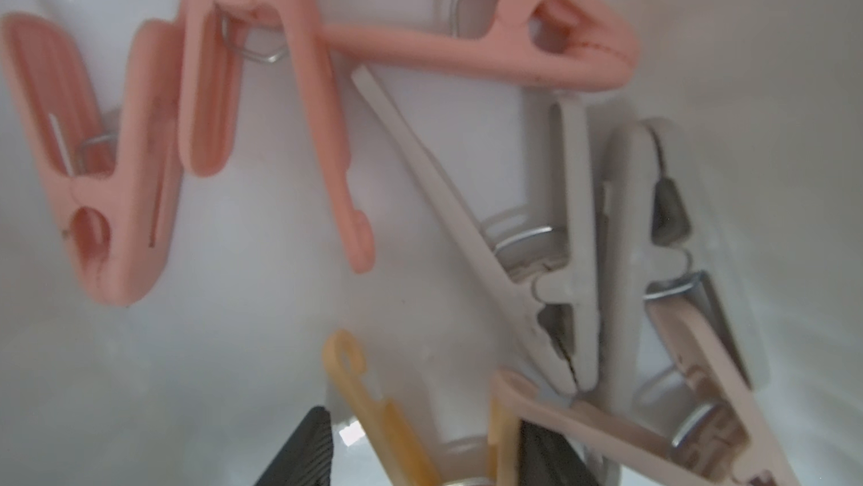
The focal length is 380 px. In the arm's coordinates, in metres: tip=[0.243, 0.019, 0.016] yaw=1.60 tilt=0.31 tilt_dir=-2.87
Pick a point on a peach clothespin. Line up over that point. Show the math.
Peach clothespin: pixel (111, 193)
Going straight down, the gripper lands at: (426, 415)
Error right in the image ≈ -0.065 m
Error up in the image ≈ 0.054 m
Image right, in the arm's axes = (cos(yaw), sin(yaw)) = (cos(1.60), sin(1.60)) = (-0.029, 1.000)
Image up, in the arm's axes = (-sin(yaw), cos(yaw)) = (-1.000, -0.029)
Move = error right × image right + error up × image up = -0.065 × (-0.029, 1.000) + 0.054 × (-1.000, -0.029) = (-0.052, -0.067) m
Goal = tip + move = (0.243, 0.019) + (-0.052, -0.067) = (0.191, -0.048) m
Length of the move = √((-0.052)² + (-0.067)²) = 0.085 m
Already lined up (within 0.02 m)? 0.085 ≥ 0.02, so no
